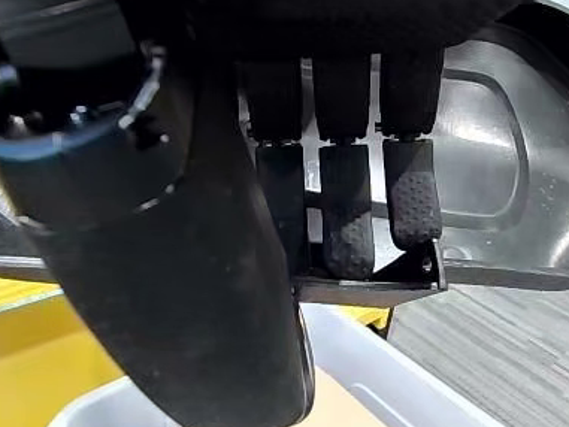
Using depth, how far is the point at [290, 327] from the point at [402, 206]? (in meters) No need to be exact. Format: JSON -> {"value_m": 0.04}
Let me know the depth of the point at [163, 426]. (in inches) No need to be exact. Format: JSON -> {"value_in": 22}
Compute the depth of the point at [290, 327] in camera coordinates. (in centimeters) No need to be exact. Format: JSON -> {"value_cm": 9}
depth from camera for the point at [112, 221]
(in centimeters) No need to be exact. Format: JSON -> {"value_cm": 6}
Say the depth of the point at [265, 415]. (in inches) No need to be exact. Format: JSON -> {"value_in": 4}
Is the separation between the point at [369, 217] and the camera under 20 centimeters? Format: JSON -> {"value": true}
